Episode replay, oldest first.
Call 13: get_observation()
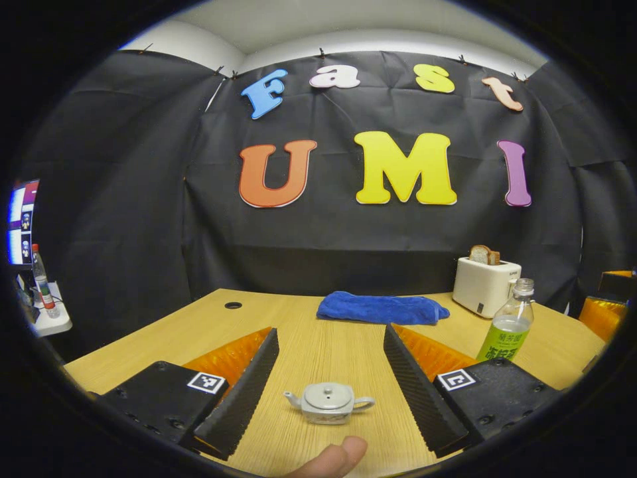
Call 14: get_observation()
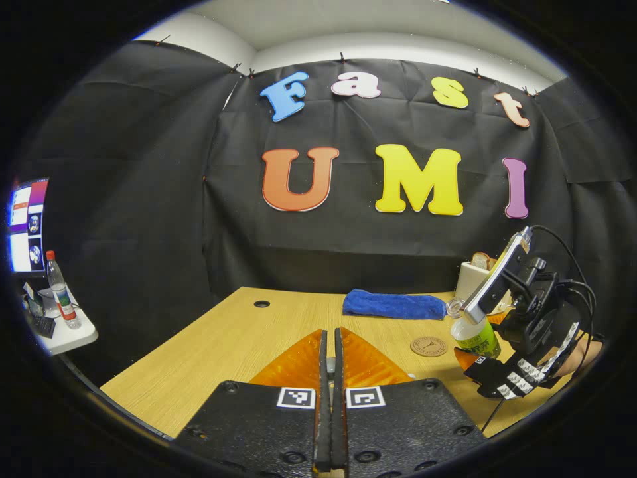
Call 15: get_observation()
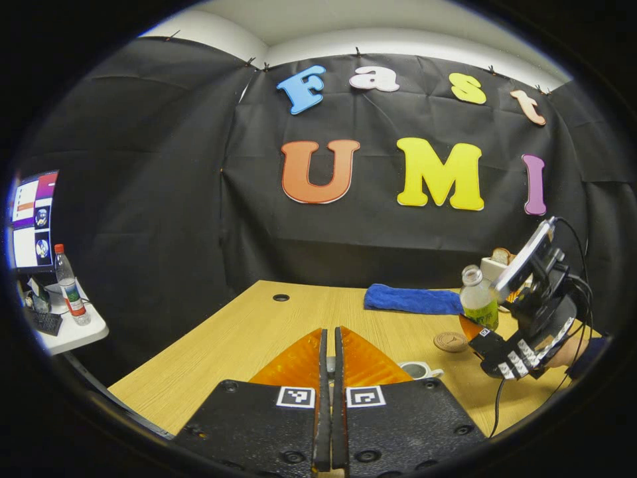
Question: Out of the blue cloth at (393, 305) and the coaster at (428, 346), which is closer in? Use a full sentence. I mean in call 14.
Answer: Comparing the blue cloth at (393, 305) with the coaster at (428, 346), the nearer to the camera is the coaster.

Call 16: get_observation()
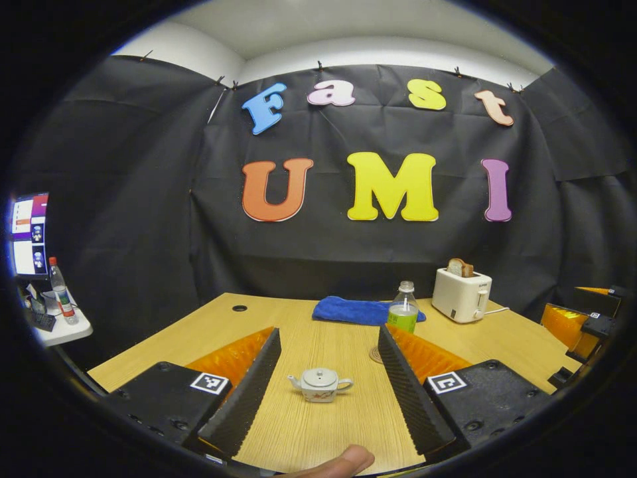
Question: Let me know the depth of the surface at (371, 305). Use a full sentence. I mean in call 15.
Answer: From where the picture was taken, the surface at (371, 305) is about 577 mm away.

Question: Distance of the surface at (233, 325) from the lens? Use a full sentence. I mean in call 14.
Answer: In camera coordinates, the surface at (233, 325) has a depth of 477 mm.

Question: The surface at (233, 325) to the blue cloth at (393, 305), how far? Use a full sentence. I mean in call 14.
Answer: The blue cloth at (393, 305) lies at a distance from the surface at (233, 325) of about 462 mm.

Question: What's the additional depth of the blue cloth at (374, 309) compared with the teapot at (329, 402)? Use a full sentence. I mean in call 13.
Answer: Along the optical axis, the blue cloth at (374, 309) is offset behind the teapot at (329, 402) by 345 mm.

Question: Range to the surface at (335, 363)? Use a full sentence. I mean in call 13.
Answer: The scene depth at the surface at (335, 363) is 314 mm.

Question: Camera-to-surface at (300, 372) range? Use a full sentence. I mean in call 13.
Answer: The surface at (300, 372) lies at roughly 285 mm from the camera.

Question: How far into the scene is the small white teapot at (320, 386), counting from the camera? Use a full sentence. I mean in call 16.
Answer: The camera's distance to the small white teapot at (320, 386) comes out to 241 mm.

